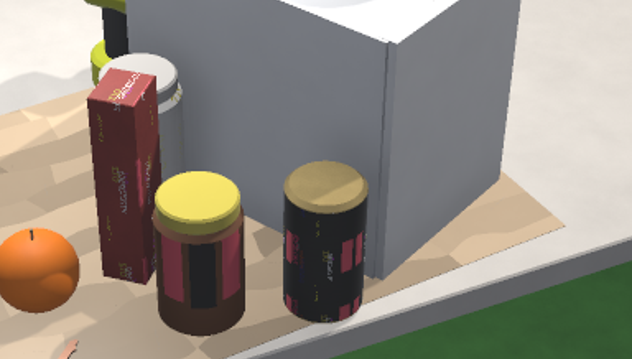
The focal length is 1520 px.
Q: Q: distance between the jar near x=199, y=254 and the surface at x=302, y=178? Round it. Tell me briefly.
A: Just about 10 centimetres.
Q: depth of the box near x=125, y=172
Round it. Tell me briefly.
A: Looks like 120 centimetres.
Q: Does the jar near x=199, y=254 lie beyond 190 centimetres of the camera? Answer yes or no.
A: no
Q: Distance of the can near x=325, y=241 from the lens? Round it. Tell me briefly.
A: That's 118 centimetres.
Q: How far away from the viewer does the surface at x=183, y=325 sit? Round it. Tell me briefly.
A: The surface at x=183, y=325 sits about 121 centimetres away.
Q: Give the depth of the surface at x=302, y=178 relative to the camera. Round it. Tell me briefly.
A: Looks like 119 centimetres.
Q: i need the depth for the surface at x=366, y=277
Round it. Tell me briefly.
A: Estimated at 128 centimetres.
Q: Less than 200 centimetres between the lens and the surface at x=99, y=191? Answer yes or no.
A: yes
